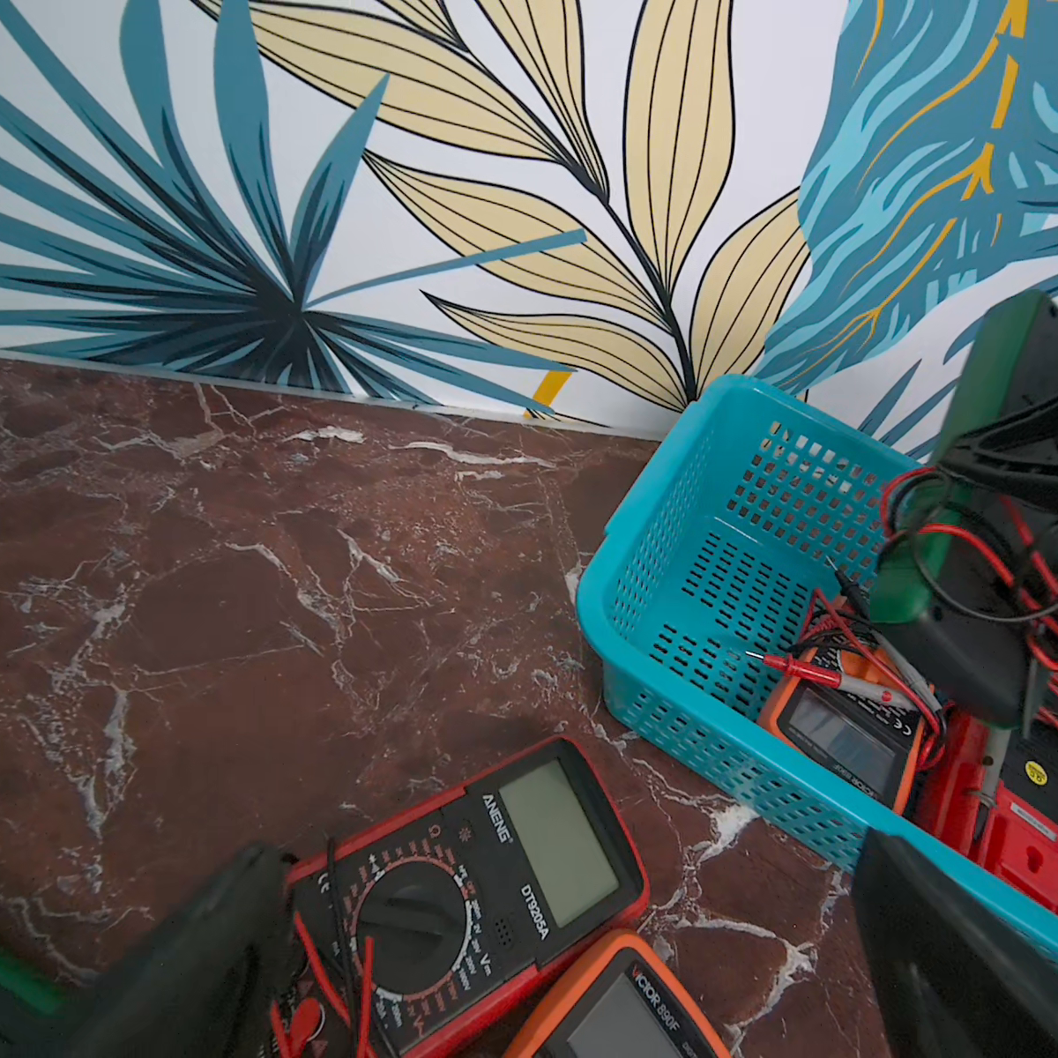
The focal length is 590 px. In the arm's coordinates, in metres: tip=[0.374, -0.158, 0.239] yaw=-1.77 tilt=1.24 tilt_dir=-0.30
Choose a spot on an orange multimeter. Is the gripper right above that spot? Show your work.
Orange multimeter: at (617, 1008)
Going straight down, the gripper lands at: (439, 1018)
Error right in the picture ≈ 0.069 m
Error up in the picture ≈ 0.004 m
Picture right, in the arm's axes = (cos(yaw), sin(yaw)) = (cos(-1.77), sin(-1.77)) = (-0.198, -0.980)
Picture up, in the arm's axes = (-sin(yaw), cos(yaw)) = (0.980, -0.198)
Move = error right * picture right + error up * picture up = 0.069 * (-0.198, -0.980) + 0.004 * (0.980, -0.198) = (-0.010, -0.068) m
New position = tip + move = (0.374, -0.158) + (-0.010, -0.068) = (0.364, -0.226) m
Distance to move = sqrt((-0.010)^2 + (-0.068)^2) = 0.069 m
Lined up (within 0.02 m)? 0.069 >= 0.02, so no
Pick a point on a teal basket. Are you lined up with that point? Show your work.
Teal basket: at (753, 501)
Going straight down, the gripper lands at: (439, 1018)
Error right in the picture ≈ 0.199 m
Error up in the picture ≈ 0.305 m
Picture right, in the arm's axes = (cos(yaw), sin(yaw)) = (cos(-1.77), sin(-1.77)) = (-0.198, -0.980)
Picture up, in the arm's axes = (-sin(yaw), cos(yaw)) = (0.980, -0.198)
Move = error right * picture right + error up * picture up = 0.199 * (-0.198, -0.980) + 0.305 * (0.980, -0.198) = (0.259, -0.255) m
New position = tip + move = (0.374, -0.158) + (0.259, -0.255) = (0.633, -0.413) m
Distance to move = sqrt(0.259^2 + (-0.255)^2) = 0.363 m
Lined up (within 0.02 m)? 0.363 >= 0.02, so no
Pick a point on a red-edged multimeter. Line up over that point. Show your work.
Red-edged multimeter: at (482, 887)
Going straight down, the gripper lands at: (439, 1018)
Error right in the picture ≈ 0.013 m
Error up in the picture ≈ 0.043 m
Picture right, in the arm's axes = (cos(yaw), sin(yaw)) = (cos(-1.77), sin(-1.77)) = (-0.198, -0.980)
Picture up, in the arm's axes = (-sin(yaw), cos(yaw)) = (0.980, -0.198)
Move = error right * picture right + error up * picture up = 0.013 * (-0.198, -0.980) + 0.043 * (0.980, -0.198) = (0.040, -0.021) m
New position = tip + move = (0.374, -0.158) + (0.040, -0.021) = (0.414, -0.179) m
Distance to move = sqrt(0.040^2 + (-0.021)^2) = 0.045 m
Lined up before moving (within 0.02 m)? 0.045 >= 0.02, so no
